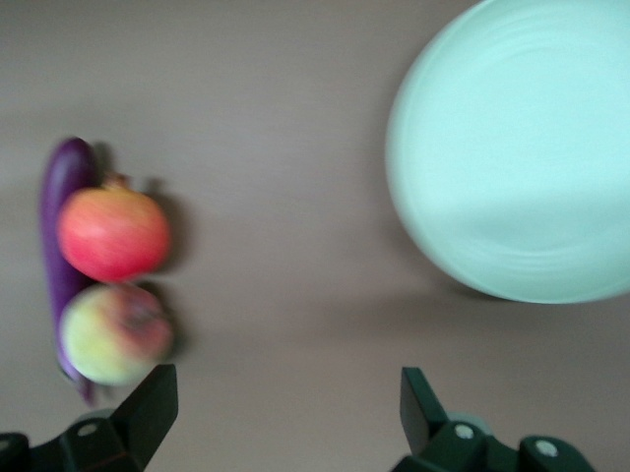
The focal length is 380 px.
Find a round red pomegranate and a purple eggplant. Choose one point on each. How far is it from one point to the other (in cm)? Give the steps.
Round red pomegranate: at (112, 228), depth ≈ 29.6 cm
Purple eggplant: at (73, 166), depth ≈ 32.2 cm
Gap across the image ≈ 7.2 cm
Depth gap = 32.2 − 29.6 = 2.6 cm
Total distance = √(gap across the image² + depth gap²) = √(7.2² + 2.6²) = 7.7 cm
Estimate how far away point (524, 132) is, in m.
0.29
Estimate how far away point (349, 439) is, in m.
0.34
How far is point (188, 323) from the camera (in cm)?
35.4
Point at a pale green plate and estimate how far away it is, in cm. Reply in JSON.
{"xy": [508, 133], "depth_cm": 28.8}
